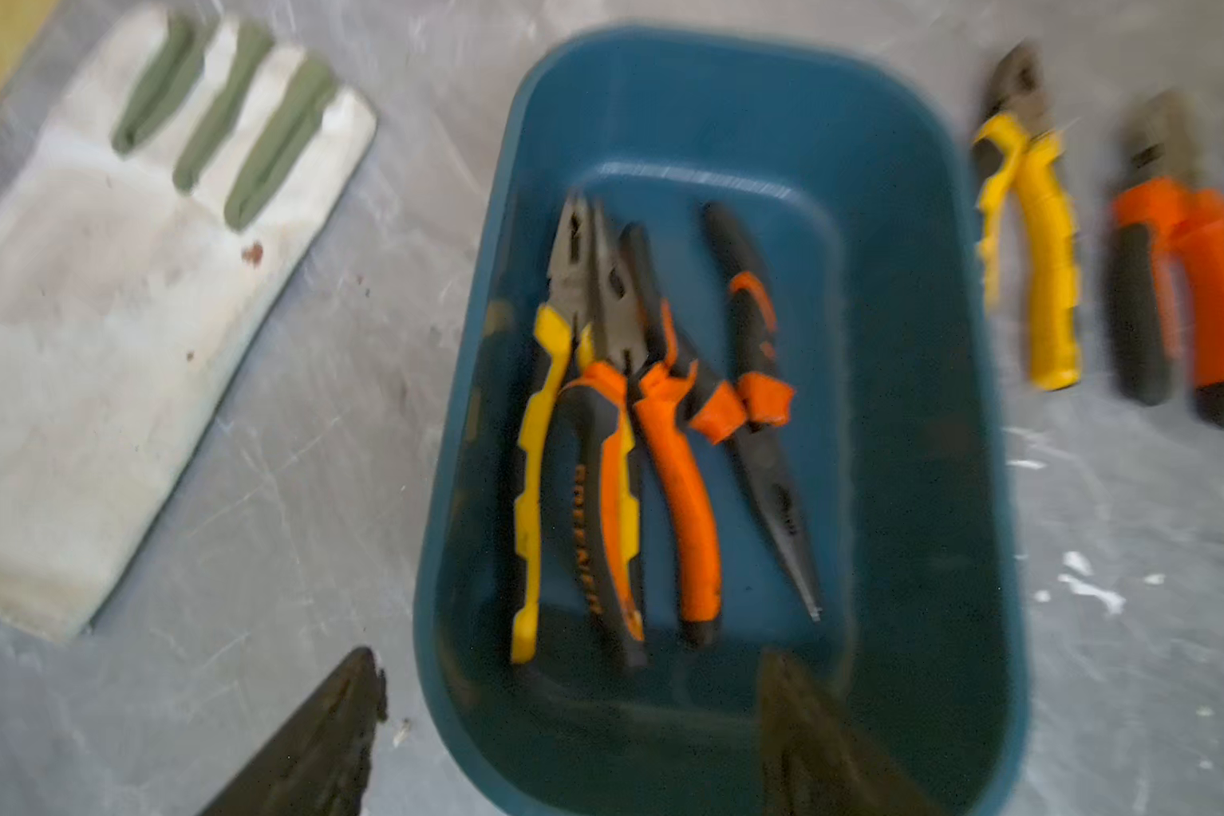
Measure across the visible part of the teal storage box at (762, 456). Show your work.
Physical size ≈ 16.3 cm
Edges: (447, 416), (1006, 488)
Apparent size = sqrt((1006 - 447)^2 + (488 - 416)^2) = 564 px
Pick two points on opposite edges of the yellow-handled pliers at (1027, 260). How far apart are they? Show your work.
Physical size ≈ 16.8 cm
Edges: (1009, 51), (1039, 386)
Apparent size = sqrt((1039 - 1009)^2 + (386 - 51)^2) = 336 px
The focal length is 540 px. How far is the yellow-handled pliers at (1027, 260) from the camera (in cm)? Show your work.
Depth = focal length * physical size / apparent size = 540 * 16.8 / 336 = 27.0 cm
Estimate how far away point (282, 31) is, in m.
0.281
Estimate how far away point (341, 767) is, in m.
0.086
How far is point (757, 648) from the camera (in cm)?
19.9
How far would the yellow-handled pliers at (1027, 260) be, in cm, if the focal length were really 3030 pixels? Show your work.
Depth = focal length * physical size / apparent size = 3030 * 16.8 / 336 = 151.5 cm
